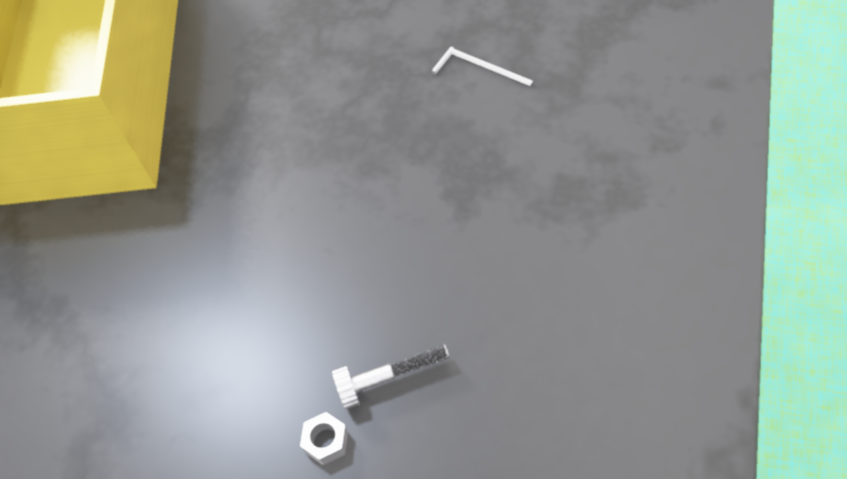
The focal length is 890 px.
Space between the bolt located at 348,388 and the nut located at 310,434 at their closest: 0.7 centimetres
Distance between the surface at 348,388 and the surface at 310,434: 2.8 centimetres
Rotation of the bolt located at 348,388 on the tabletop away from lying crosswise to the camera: 19 degrees
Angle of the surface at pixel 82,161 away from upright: 0 degrees
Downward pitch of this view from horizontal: 58 degrees
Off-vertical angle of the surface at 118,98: 0 degrees
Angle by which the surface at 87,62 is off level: 0 degrees
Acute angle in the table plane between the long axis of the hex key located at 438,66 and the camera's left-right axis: 33 degrees
